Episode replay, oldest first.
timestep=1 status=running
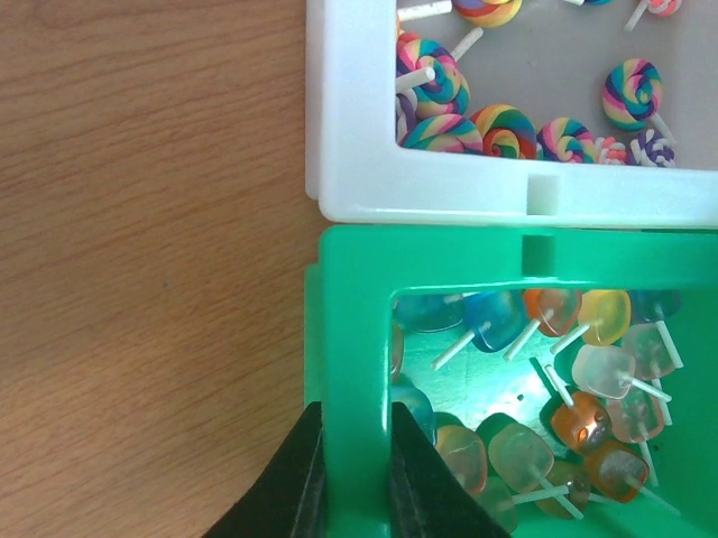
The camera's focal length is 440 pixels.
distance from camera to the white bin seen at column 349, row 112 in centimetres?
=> The camera is 6.7 centimetres from the white bin seen at column 349, row 112.
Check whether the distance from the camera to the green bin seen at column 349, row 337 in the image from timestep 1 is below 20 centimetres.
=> yes
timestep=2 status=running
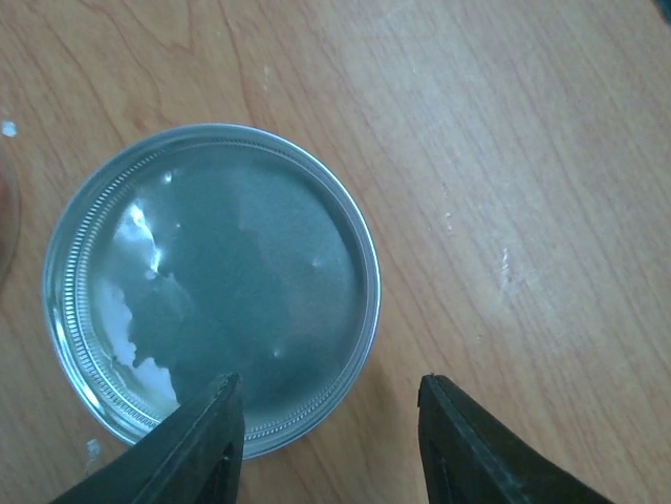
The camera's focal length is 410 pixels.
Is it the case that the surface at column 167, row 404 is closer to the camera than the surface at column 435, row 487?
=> no
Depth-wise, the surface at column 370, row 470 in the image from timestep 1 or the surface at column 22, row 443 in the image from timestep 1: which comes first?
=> The surface at column 370, row 470 in the image from timestep 1 is in front.
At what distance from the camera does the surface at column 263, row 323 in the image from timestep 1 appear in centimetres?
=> 13.6 centimetres.
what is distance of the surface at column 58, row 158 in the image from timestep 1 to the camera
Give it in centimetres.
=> Roughly 11.8 centimetres.
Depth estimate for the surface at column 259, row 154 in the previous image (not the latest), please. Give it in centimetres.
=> Approximately 13.2 centimetres.
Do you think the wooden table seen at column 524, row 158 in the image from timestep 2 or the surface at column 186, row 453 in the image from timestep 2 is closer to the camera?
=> Going with the surface at column 186, row 453 in the image from timestep 2.
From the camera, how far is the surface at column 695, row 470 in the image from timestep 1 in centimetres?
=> Its depth is about 16.0 centimetres.
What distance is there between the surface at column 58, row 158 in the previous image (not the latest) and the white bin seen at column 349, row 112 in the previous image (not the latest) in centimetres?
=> The distance is about 9.4 centimetres.
